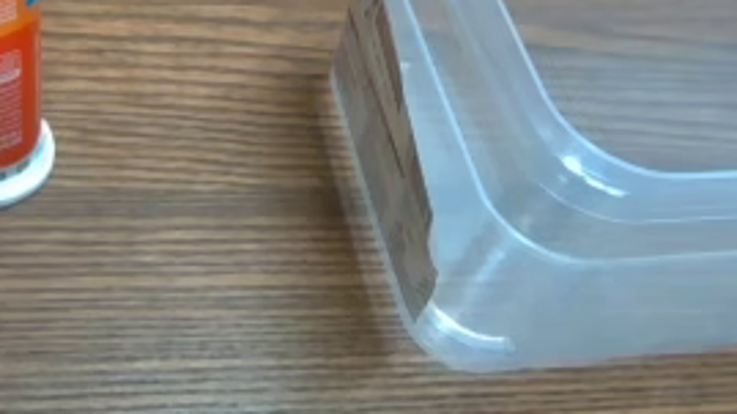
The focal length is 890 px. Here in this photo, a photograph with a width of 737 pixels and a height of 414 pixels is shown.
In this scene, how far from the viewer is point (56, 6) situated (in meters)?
0.270

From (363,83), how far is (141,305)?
3.27 inches

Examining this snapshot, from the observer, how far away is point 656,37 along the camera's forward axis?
337 mm

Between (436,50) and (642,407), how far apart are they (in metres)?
0.118

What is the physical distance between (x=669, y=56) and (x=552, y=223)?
18.7 cm

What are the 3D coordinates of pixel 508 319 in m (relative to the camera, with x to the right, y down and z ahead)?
(0.032, 0.026, 0.218)

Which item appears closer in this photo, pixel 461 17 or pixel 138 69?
pixel 461 17

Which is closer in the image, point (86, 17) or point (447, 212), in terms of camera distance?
point (447, 212)

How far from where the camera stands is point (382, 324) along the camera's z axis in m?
0.241

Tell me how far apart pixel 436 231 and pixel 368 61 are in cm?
5.6

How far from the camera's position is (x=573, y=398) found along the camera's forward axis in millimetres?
245

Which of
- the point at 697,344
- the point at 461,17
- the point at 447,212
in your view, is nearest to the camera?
the point at 461,17

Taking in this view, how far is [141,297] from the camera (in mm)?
225

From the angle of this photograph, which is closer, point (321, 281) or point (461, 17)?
point (461, 17)

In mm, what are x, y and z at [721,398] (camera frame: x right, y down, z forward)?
(95, 52, 258)

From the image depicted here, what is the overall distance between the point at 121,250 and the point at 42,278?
0.071 ft

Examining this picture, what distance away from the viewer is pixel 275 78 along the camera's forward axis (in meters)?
0.279

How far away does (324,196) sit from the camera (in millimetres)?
259

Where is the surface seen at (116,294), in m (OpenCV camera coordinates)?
(-0.065, 0.022, 0.223)

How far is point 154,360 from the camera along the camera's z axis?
0.712 ft

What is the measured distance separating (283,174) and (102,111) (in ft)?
0.184

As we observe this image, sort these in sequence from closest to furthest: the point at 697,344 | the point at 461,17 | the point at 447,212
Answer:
the point at 461,17, the point at 447,212, the point at 697,344

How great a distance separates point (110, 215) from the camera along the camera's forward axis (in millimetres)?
235
